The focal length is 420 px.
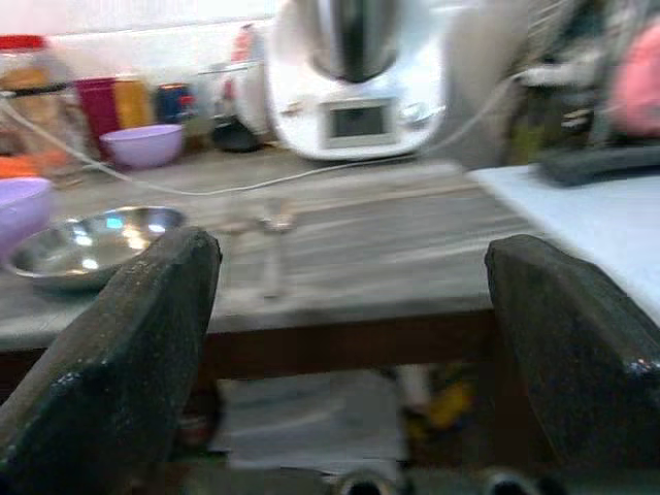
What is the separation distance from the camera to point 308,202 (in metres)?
0.55

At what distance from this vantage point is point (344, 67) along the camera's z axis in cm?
70.2

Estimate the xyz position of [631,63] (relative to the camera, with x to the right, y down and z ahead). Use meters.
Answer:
(0.407, -0.243, 0.563)

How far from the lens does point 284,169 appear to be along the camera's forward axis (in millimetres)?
727

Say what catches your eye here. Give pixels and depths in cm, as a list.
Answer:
- cutlery (271, 231): 46.5 cm
- steel bowl (88, 241): 45.1 cm

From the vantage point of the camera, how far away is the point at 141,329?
63 mm

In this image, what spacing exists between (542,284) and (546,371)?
0.02 metres

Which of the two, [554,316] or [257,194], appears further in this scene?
[257,194]

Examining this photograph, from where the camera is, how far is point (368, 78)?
2.367 ft

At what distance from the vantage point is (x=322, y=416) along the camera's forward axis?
842mm

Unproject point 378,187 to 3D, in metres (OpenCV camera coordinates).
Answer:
(0.068, -0.079, 0.590)

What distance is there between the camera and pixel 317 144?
2.277ft

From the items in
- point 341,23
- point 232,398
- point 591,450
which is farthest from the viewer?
point 232,398

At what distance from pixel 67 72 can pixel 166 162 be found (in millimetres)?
350

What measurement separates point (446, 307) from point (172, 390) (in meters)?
0.28

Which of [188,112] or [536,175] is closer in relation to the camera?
[536,175]

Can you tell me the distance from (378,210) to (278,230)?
4.91 inches

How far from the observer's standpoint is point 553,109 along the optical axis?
2.538 ft
